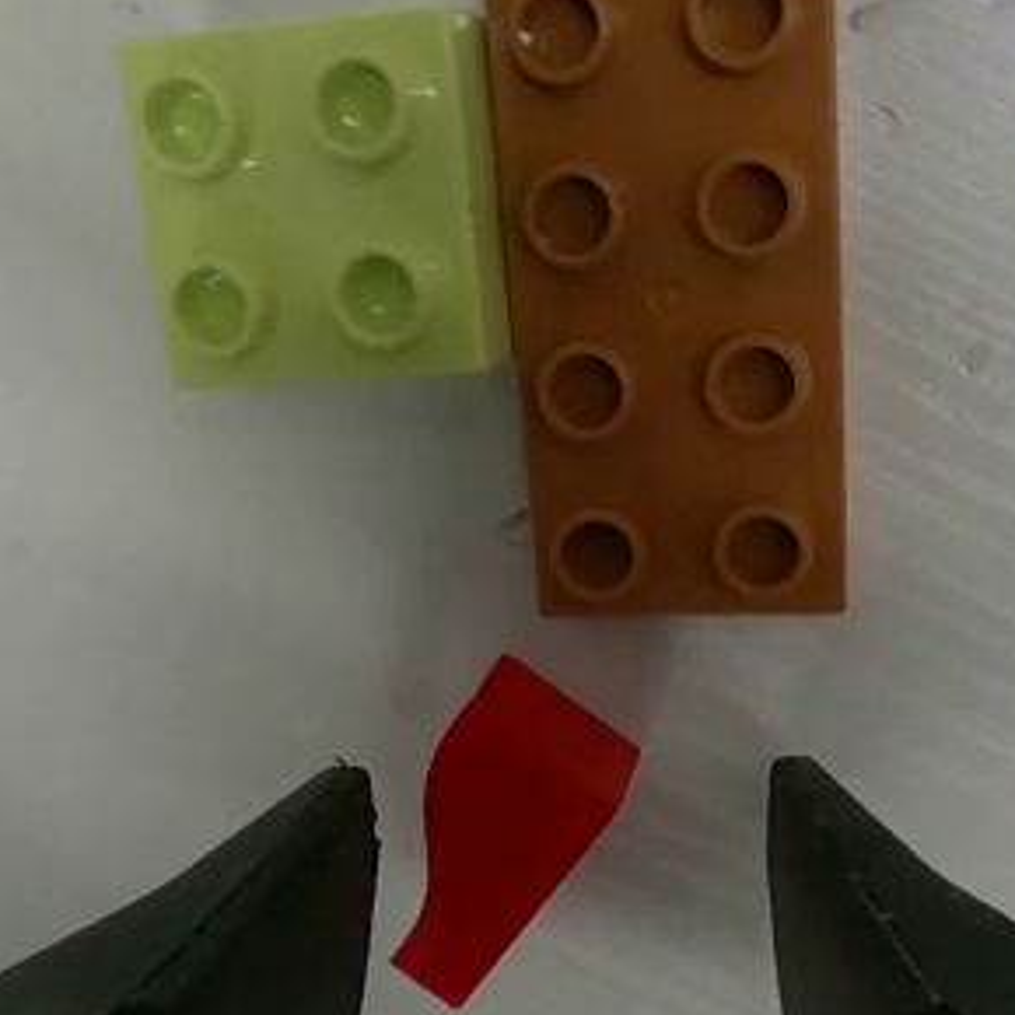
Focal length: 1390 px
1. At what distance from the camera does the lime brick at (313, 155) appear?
12.2 centimeters or so.
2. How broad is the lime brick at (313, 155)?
Close to 3.1 centimeters.
